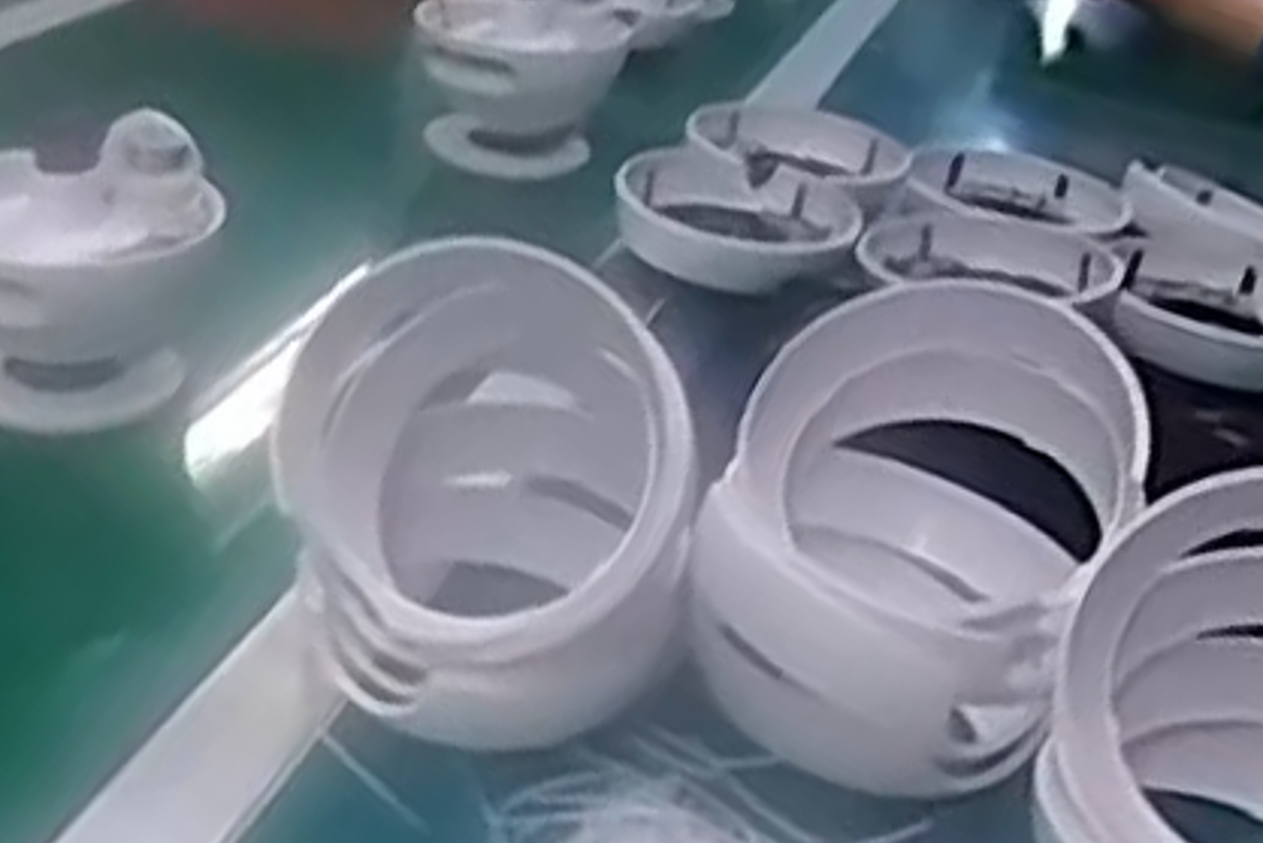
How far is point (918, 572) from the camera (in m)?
0.52
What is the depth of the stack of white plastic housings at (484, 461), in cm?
57.8
